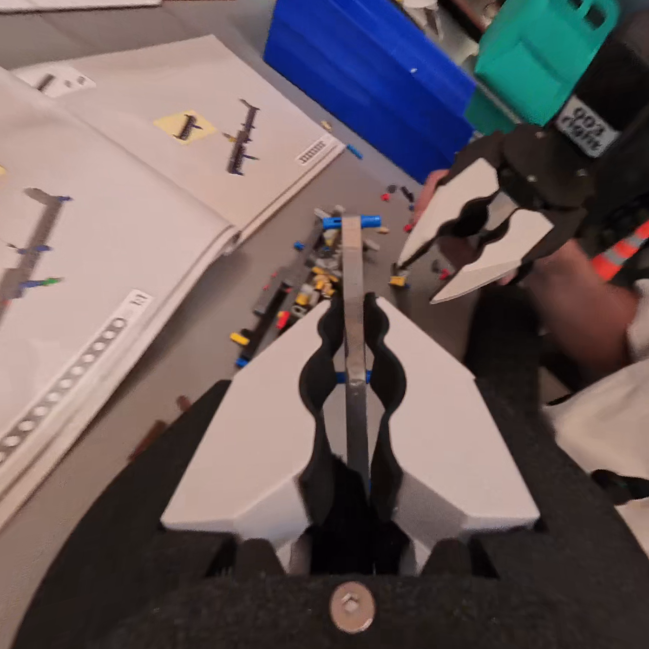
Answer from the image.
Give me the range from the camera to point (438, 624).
It's about 1.7 inches away.
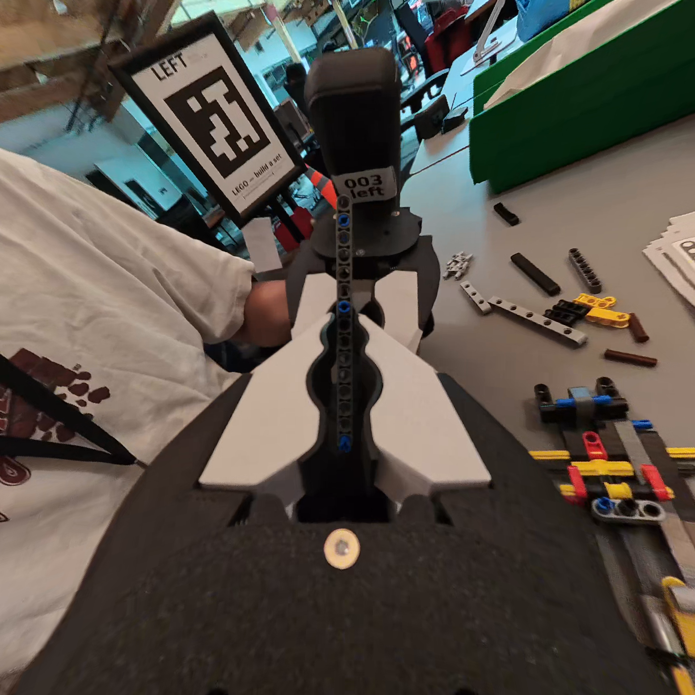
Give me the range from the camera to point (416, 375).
It's about 3.7 inches away.
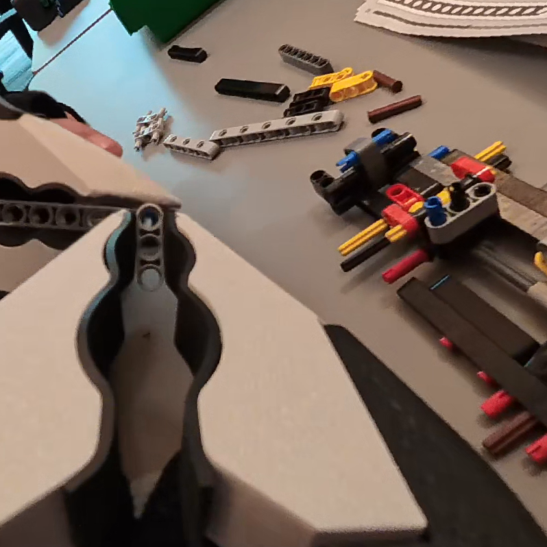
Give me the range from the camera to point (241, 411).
It's about 3.1 inches away.
